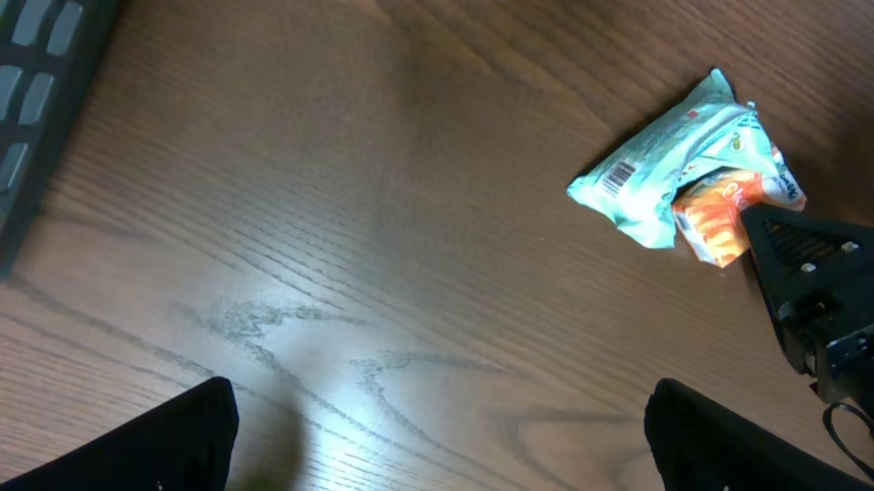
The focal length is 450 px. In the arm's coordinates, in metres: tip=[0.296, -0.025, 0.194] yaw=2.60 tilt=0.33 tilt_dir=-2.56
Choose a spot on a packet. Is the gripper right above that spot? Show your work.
Packet: at (708, 137)
Spot straight below the gripper: (393, 248)
Offset right in the image ≈ 0.184 m
Offset up in the image ≈ 0.072 m
Image right, in the arm's axes = (cos(yaw), sin(yaw)) = (cos(2.60), sin(2.60)) = (-0.857, 0.516)
Image up, in the arm's axes = (-sin(yaw), cos(yaw)) = (-0.516, -0.857)
Move = offset right × image right + offset up × image up = 0.184 × (-0.857, 0.516) + 0.072 × (-0.516, -0.857) = (-0.195, 0.033) m
Goal = tip + move = (0.296, -0.025) + (-0.195, 0.033) = (0.101, 0.008) m
Distance to move = √((-0.195)² + 0.033²) = 0.198 m
Lined up (within 0.02 m)? 0.198 ≥ 0.02, so no
